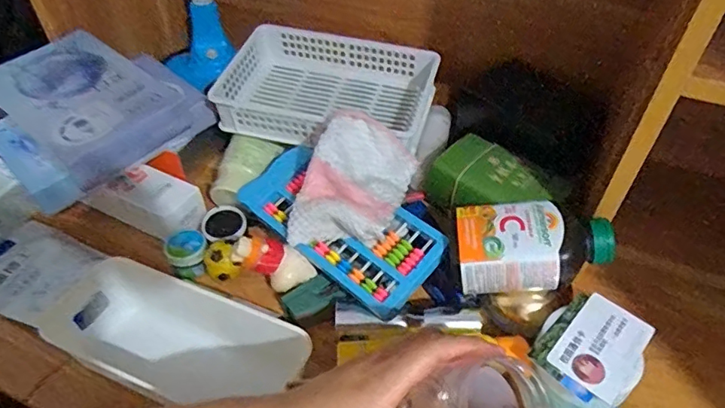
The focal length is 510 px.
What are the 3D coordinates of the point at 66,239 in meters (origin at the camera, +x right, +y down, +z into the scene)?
(-0.307, 0.036, 0.540)

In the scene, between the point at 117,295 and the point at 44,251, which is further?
the point at 44,251

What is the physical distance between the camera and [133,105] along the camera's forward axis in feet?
1.743

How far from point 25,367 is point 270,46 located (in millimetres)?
421

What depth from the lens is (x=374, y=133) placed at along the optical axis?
1.653 ft

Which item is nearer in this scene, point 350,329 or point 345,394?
point 345,394

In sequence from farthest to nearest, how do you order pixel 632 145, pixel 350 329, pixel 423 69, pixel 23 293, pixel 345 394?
pixel 423 69 > pixel 23 293 > pixel 350 329 > pixel 632 145 > pixel 345 394

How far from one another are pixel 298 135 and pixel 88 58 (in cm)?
24.8

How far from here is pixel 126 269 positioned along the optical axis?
462 millimetres

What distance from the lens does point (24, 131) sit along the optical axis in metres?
0.535

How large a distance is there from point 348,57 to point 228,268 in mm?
289

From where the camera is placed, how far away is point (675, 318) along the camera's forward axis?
19.23 inches

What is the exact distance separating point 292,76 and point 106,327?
35.0 centimetres

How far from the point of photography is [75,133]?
50.2 cm

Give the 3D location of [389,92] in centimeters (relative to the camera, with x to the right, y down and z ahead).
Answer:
(3.4, -13.7, 62.3)

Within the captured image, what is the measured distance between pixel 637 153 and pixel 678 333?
7.94 inches

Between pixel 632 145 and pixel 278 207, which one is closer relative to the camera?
pixel 632 145

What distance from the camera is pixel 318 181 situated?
475 mm

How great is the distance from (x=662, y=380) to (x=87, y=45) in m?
0.684

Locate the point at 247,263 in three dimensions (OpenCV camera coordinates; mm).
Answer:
(-110, 57, 493)

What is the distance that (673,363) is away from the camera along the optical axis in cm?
45.2

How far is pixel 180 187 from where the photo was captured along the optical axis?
543 millimetres

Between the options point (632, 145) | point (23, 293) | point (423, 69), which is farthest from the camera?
point (423, 69)
